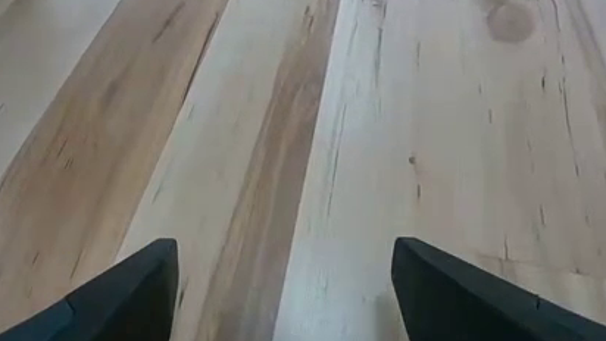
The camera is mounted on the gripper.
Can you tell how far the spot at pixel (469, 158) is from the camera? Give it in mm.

147 millimeters

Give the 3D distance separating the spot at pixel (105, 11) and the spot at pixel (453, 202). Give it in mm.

147 millimeters

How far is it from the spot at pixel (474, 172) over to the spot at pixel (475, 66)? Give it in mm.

48 millimeters

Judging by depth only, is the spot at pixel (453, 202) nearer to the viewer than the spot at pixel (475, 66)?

yes

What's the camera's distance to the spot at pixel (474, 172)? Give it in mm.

144 millimeters

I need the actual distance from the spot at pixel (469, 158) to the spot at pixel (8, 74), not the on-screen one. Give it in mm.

156 millimeters

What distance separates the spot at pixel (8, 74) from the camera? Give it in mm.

157 millimeters

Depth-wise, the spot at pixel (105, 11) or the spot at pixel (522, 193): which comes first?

the spot at pixel (522, 193)

